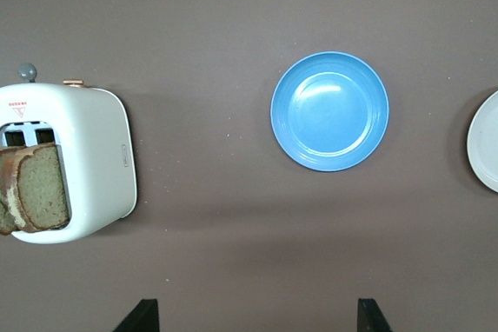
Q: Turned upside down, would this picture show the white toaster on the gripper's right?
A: Yes.
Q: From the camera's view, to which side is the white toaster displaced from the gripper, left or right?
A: Left.
